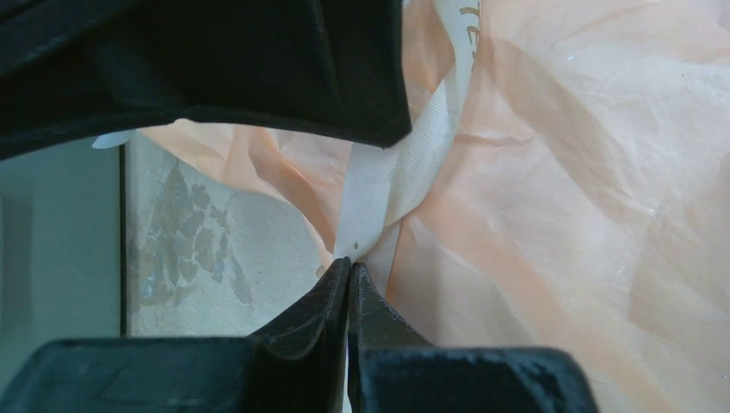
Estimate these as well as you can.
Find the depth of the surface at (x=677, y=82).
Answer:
Approx. 11.0 cm
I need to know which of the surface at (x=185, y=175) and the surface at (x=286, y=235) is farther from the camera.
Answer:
The surface at (x=185, y=175)
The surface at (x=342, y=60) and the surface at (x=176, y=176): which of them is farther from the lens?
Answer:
The surface at (x=176, y=176)
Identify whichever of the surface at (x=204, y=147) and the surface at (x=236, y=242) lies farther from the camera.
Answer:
The surface at (x=236, y=242)
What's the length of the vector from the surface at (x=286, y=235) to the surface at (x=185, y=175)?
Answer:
Approx. 9.8 cm
